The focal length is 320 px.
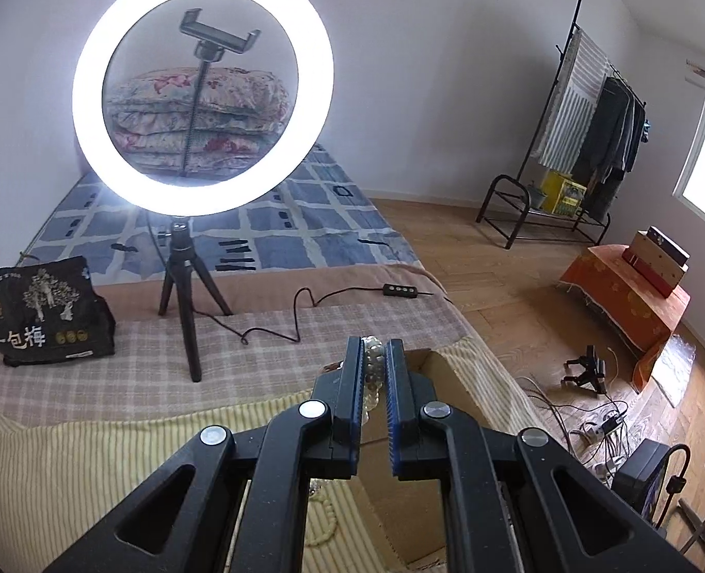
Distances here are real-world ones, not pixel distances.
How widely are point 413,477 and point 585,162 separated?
8.491ft

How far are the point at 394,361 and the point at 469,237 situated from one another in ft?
5.780

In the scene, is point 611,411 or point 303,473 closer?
point 303,473

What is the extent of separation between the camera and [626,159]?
57.78 inches

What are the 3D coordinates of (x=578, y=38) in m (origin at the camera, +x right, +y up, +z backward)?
(1.276, 1.409, -1.040)

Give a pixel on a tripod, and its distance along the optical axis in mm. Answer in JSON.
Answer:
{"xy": [201, 85], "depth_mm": 218}

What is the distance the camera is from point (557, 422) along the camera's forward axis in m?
0.797

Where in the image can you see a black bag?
(41, 313)

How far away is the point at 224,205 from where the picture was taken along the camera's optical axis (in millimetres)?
306

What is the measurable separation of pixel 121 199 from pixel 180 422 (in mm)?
687

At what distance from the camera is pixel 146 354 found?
0.374 meters

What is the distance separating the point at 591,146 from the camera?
1539 mm

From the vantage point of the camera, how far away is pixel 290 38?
0.203 m

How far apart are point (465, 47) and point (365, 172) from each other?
96.8 cm

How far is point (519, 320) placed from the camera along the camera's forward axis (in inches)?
47.23

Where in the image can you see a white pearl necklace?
[372,362]

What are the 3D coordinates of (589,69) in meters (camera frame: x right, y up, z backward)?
(1.441, 1.314, -1.192)

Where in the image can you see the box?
[423,369]

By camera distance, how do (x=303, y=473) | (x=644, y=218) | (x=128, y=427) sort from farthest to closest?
(x=644, y=218), (x=128, y=427), (x=303, y=473)

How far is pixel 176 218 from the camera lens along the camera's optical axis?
315 millimetres
